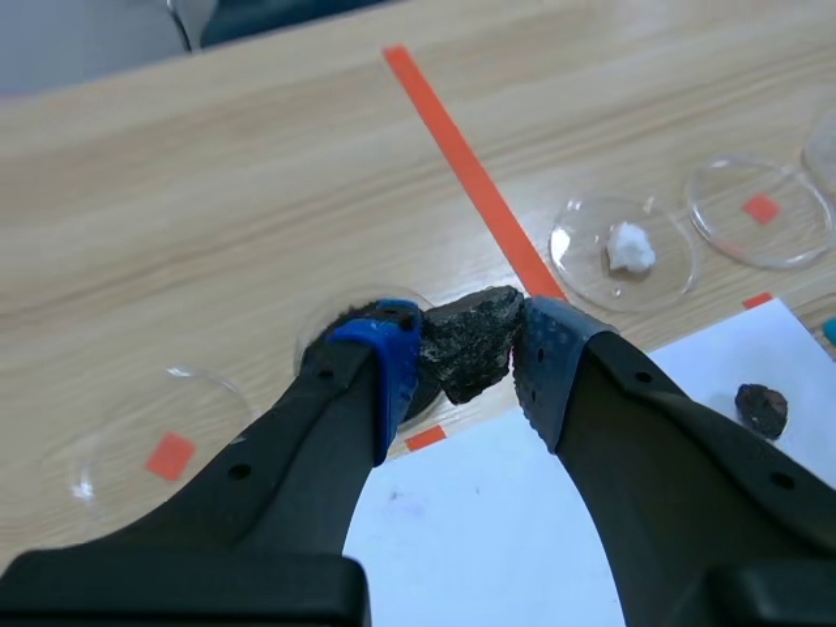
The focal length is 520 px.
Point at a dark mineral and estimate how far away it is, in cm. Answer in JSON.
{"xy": [468, 333], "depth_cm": 13.1}
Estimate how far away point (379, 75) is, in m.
0.416
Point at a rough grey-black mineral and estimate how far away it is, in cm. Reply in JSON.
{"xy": [762, 405], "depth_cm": 25.6}
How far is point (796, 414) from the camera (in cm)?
27.2
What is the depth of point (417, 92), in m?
0.406
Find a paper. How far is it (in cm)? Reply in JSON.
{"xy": [472, 532], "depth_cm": 24.6}
